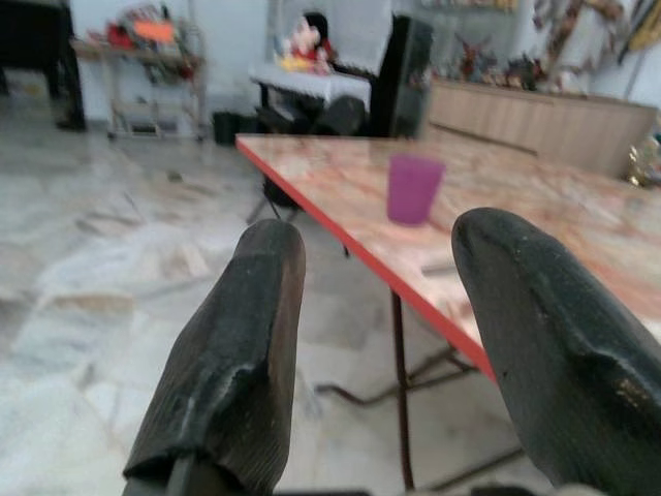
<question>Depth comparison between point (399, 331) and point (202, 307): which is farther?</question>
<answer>Point (399, 331).</answer>
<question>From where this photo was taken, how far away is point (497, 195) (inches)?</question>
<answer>31.8 in.</answer>
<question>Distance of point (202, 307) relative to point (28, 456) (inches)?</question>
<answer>47.4 in.</answer>
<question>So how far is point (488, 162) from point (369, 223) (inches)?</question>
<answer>27.7 in.</answer>
